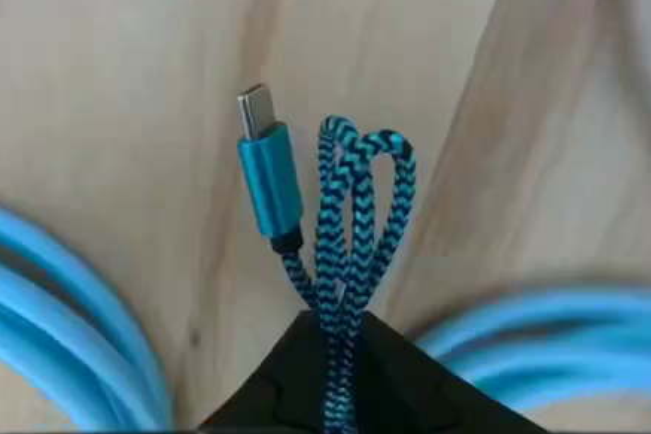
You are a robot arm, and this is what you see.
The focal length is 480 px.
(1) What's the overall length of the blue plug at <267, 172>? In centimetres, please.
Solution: 3.2 centimetres.
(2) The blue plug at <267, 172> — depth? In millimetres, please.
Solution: 89 millimetres.
